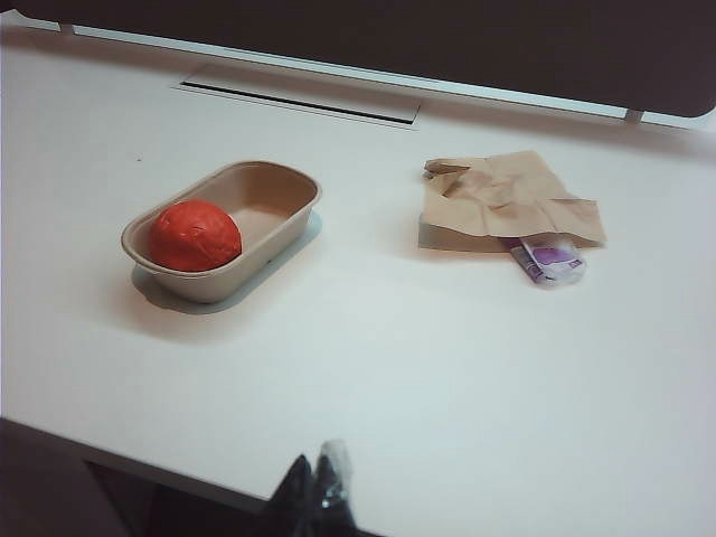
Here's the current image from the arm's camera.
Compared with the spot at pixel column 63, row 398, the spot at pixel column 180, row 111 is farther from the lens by 365 mm.
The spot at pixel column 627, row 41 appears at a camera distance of 697 mm.
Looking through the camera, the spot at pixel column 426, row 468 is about 337 mm away.
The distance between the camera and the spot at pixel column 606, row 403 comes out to 384 mm.
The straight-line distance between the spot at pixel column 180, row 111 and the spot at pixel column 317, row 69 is 259 mm.
